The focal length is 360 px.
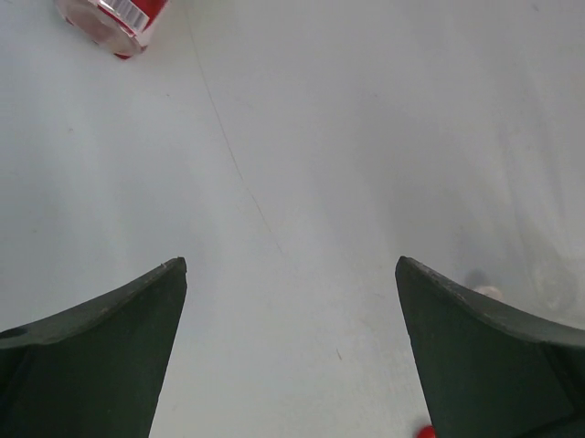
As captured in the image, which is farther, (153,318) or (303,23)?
(303,23)

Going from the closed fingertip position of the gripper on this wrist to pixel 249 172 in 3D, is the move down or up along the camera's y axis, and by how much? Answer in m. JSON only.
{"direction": "up", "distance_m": 0.063}

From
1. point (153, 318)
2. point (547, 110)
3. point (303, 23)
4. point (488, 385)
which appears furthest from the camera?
point (547, 110)

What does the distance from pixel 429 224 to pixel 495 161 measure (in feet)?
0.34

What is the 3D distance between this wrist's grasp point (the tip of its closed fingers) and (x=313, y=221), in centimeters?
18.9

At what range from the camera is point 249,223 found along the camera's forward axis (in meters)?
0.33

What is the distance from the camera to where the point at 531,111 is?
38.6cm

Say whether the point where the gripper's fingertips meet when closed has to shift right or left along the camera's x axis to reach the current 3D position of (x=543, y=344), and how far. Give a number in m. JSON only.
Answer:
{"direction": "right", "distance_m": 0.045}

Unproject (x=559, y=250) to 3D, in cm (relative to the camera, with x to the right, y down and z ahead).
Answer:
(28.5, 3.1, 38.2)

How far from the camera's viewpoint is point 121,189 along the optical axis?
1.013 ft

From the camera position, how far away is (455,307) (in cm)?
9.3

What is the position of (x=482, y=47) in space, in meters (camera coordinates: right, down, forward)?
(0.200, -0.187, 0.380)

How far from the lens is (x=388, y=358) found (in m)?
0.34

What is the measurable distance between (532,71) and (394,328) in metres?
0.32

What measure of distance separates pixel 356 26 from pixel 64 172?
30.5 centimetres

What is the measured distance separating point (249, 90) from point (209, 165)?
80 millimetres

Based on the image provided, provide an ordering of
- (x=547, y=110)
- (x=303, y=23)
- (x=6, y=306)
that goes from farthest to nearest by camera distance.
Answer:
(x=547, y=110)
(x=303, y=23)
(x=6, y=306)

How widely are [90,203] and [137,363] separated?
0.25 metres

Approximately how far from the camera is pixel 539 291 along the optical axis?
0.37 metres

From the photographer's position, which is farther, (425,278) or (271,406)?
(271,406)

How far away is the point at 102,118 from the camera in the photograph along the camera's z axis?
1.014 feet

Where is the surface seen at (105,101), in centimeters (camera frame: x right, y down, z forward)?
(-16.7, -10.5, 31.0)

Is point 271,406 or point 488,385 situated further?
point 271,406

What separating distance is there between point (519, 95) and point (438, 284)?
14.75 inches

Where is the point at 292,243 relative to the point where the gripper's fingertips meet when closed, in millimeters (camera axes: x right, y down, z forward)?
(-2, 2, 183)

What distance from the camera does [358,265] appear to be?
342 millimetres

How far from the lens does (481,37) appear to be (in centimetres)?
38.0
